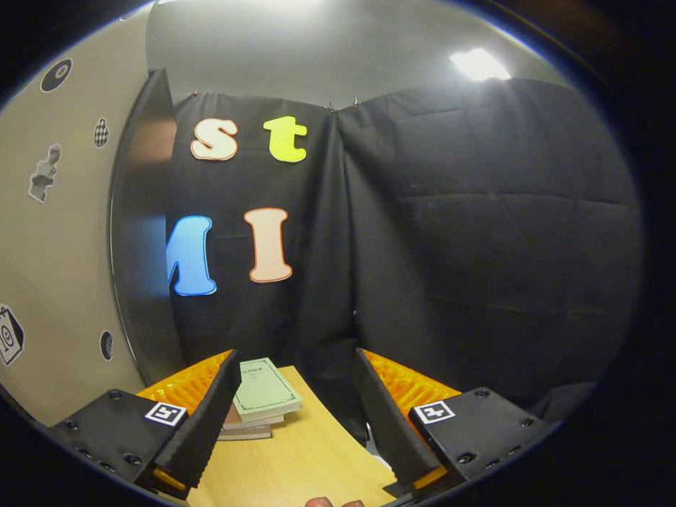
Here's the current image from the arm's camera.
Compared with the black cloth wall at (468, 245), is the spot at (369, 158) closer to the camera?
Answer:
No
Let me know the depth of the spot at (331, 231). Give it in m.
Answer:
0.914 meters
Give the depth of the spot at (322, 116) relative to the camera. Give it in m.
Answer:
1.000 meters
Distance from the spot at (331, 231) to the black cloth wall at (468, 245) (m)?
Answer:
0.518 meters
Of the spot at (350, 173) and the spot at (155, 258), which sits deeper in the scene?
Answer:
The spot at (350, 173)
How much distance separates the camera from the spot at (474, 372) (m)?
Answer:
0.560 meters
